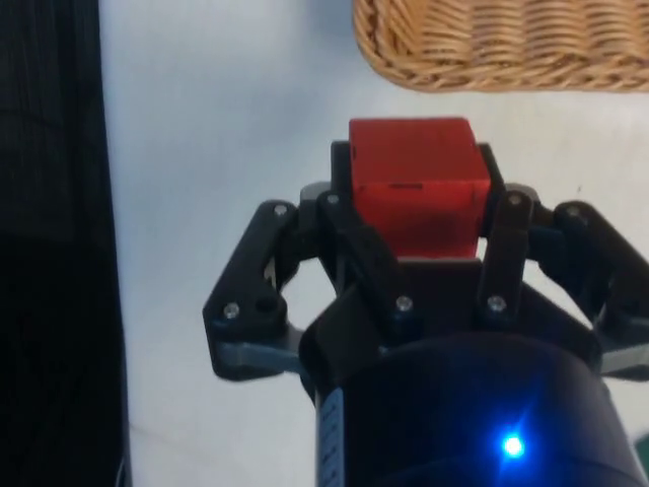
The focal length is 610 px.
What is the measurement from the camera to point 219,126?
0.369 metres

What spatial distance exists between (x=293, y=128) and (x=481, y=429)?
287 mm

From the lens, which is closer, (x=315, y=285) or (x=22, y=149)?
(x=315, y=285)

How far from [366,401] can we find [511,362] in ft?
0.091

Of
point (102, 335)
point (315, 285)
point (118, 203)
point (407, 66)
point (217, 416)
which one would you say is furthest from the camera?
point (102, 335)

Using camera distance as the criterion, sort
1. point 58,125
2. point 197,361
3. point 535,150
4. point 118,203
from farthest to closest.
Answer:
point 58,125, point 197,361, point 118,203, point 535,150

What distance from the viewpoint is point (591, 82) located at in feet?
0.926

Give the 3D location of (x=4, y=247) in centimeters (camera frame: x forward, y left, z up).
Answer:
(142.8, 73.9, 1.7)

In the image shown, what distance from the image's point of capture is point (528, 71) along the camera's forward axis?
0.281 metres

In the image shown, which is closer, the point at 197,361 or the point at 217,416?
the point at 197,361

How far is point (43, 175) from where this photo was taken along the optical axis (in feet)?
4.322

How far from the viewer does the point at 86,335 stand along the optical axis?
4.651ft

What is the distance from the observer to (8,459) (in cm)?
112.0

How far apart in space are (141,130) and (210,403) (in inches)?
10.55

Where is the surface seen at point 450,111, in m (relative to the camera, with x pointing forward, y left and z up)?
(0.358, -0.072, 0.083)

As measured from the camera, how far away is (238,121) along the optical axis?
366 millimetres

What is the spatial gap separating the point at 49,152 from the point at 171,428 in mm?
905

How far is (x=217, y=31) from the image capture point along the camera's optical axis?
1.090 ft

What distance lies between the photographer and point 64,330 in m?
1.397

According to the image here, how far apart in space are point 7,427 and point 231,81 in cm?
108.7

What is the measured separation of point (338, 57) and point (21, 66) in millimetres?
1022

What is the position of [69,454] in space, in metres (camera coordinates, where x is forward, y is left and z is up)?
(1.210, 0.500, -0.388)

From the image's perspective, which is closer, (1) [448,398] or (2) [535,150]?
(1) [448,398]
